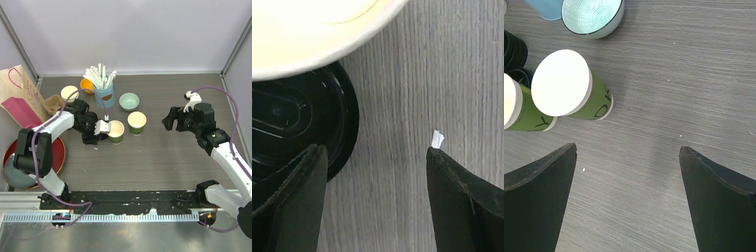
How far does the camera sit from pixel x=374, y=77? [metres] 0.176
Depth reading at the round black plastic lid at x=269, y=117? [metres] 0.177
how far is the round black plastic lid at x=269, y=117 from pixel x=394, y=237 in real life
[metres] 0.106
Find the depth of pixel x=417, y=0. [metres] 0.164
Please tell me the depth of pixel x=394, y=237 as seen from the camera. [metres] 0.203
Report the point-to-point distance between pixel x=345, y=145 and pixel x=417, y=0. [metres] 0.085
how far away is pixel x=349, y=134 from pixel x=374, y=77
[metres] 0.035
